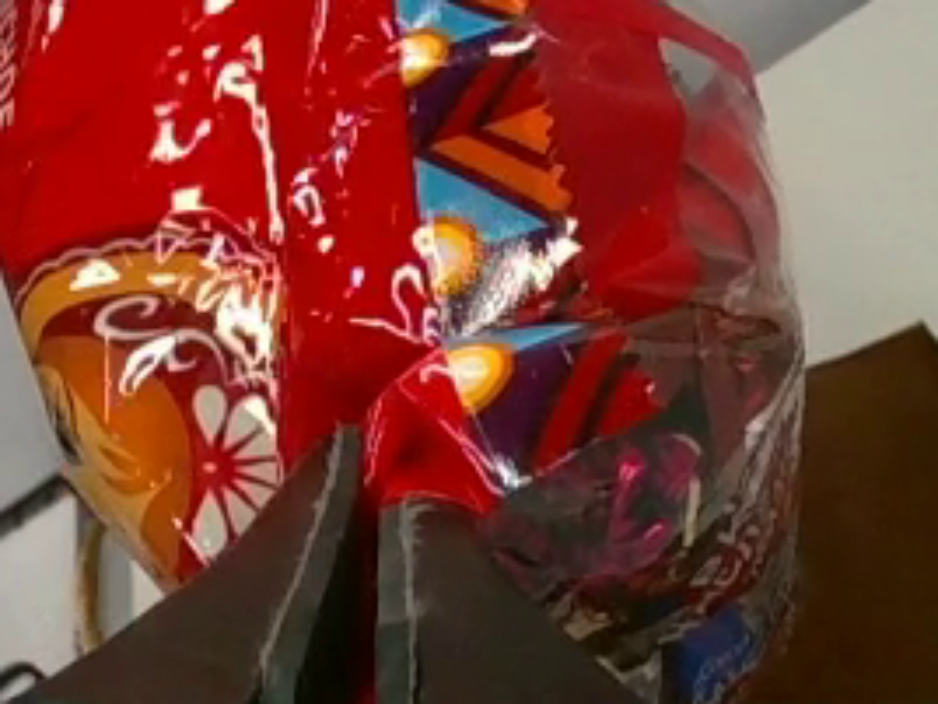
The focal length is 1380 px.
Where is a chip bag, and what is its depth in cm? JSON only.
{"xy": [369, 138], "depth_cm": 15.7}
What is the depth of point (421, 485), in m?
0.141
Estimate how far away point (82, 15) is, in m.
0.191
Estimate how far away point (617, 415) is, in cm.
14.5
